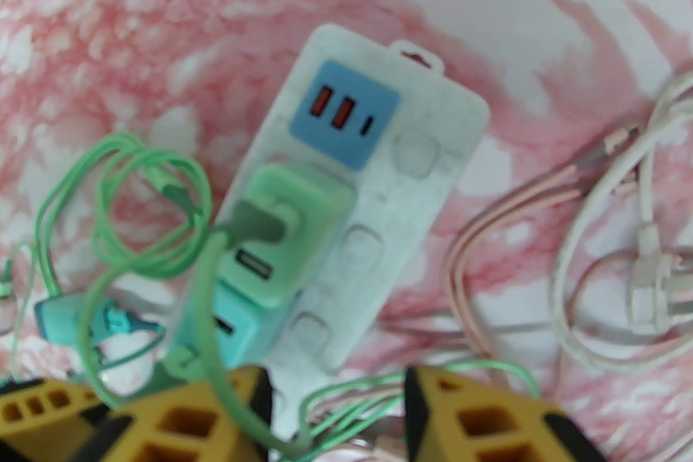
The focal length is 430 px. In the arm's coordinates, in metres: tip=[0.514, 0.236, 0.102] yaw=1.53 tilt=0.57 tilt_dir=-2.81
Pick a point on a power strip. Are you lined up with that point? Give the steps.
Power strip: pixel (377, 118)
Where the gripper would land: (394, 301)
Offset right in the image ≈ -0.002 m
Offset up in the image ≈ 0.076 m
Image right, in the arm's axes = (cos(yaw), sin(yaw)) = (cos(1.53), sin(1.53)) = (0.041, 0.999)
Image up, in the arm's axes = (-sin(yaw), cos(yaw)) = (-0.999, 0.041)
Move = offset right × image right + offset up × image up = -0.002 × (0.041, 0.999) + 0.076 × (-0.999, 0.041) = (-0.076, 0.001) m
New position = tip + move = (0.514, 0.236) + (-0.076, 0.001) = (0.438, 0.237) m
Distance to move = √((-0.076)² + 0.001²) = 0.076 m
Lined up (within 0.02 m)? 0.076 ≥ 0.02, so no
